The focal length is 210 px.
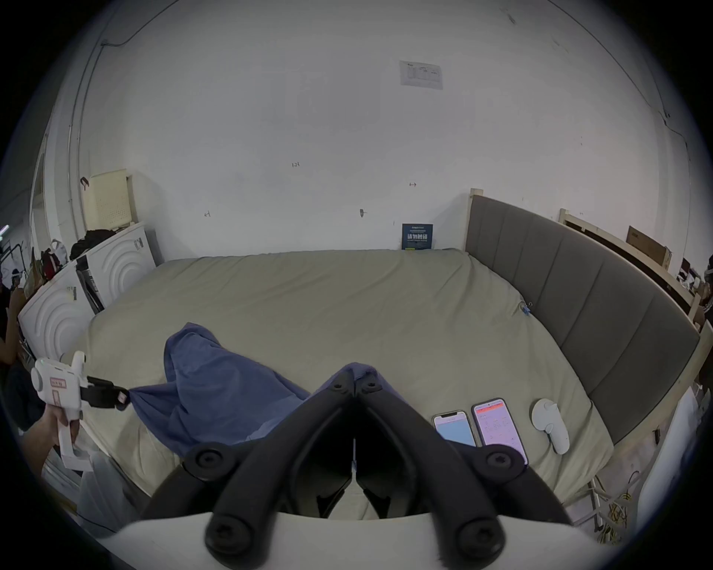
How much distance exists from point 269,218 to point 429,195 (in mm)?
914

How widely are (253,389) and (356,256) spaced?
76.6 centimetres

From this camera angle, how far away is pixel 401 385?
1.327ft

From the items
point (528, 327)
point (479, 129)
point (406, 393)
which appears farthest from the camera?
point (479, 129)

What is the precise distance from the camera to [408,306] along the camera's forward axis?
63.1cm

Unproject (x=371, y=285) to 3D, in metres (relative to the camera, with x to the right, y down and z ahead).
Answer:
(0.054, 0.003, 0.749)

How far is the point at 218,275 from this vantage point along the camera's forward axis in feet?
2.906

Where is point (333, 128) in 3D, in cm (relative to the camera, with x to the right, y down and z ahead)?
(-11.9, -79.9, 88.0)

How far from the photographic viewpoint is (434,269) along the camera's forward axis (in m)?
0.844

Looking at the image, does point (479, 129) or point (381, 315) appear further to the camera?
point (479, 129)

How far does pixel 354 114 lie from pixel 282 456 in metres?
1.212

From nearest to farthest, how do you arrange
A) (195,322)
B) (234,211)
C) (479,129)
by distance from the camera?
1. (195,322)
2. (479,129)
3. (234,211)

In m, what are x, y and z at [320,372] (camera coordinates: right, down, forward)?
(-0.080, 0.194, 0.437)

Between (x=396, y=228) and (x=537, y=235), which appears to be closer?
(x=537, y=235)

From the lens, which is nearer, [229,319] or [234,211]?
[229,319]

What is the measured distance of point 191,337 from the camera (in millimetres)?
486

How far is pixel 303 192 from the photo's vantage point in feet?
3.457

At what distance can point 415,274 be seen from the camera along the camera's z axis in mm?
812

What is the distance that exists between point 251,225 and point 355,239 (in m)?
0.639

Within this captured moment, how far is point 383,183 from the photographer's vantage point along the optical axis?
3.351 ft

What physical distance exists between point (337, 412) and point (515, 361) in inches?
21.00

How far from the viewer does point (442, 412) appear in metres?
0.342

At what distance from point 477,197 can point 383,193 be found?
0.499 m
